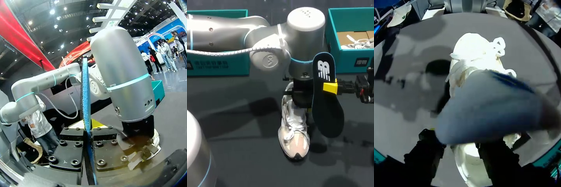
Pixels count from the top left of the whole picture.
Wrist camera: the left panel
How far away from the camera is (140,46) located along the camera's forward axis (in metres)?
5.798

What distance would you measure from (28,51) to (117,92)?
6773 millimetres

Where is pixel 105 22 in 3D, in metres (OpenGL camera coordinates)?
(1.127, 5.938, -5.001)

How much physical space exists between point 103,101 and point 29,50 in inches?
238.07

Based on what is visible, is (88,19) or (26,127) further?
(88,19)

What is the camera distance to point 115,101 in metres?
0.153

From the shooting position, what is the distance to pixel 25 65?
4.943 m

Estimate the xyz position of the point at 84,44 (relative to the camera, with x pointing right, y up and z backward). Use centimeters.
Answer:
(-74.9, 450.0, -658.5)

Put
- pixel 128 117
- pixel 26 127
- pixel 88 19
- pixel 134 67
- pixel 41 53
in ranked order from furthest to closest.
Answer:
pixel 41 53 > pixel 88 19 > pixel 26 127 > pixel 128 117 > pixel 134 67

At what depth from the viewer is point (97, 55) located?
0.146 meters

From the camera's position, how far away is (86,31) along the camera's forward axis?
551.7 centimetres

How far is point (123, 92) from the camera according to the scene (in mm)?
130

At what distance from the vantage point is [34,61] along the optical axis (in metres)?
5.186

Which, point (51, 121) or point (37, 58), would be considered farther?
point (37, 58)

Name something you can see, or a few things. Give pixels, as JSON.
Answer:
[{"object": "insole", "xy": [85, 98]}]

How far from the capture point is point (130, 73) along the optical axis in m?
0.120

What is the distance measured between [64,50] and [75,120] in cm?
632.2

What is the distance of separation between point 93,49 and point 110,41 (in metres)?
0.042
